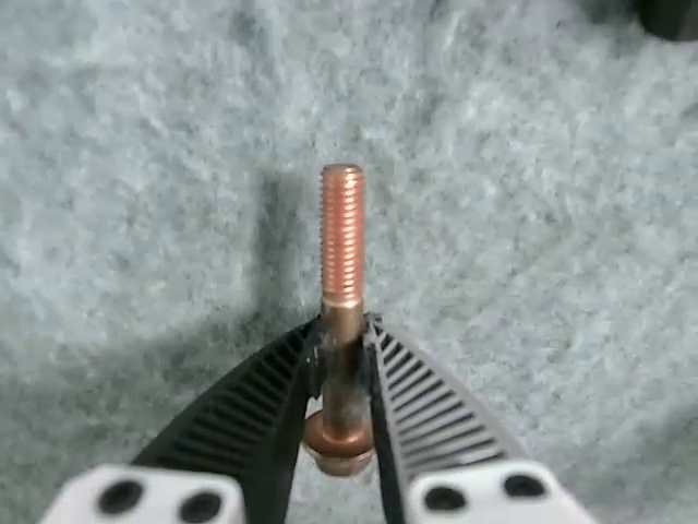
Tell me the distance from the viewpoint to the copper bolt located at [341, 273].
11.6 cm.
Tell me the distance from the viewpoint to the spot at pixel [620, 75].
12.7 cm.
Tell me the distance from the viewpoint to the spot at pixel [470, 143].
12.8 cm.
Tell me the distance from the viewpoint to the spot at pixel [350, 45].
11.3 cm.
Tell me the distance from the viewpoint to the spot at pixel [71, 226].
12.1 cm.
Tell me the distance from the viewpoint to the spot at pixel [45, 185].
11.6 cm.
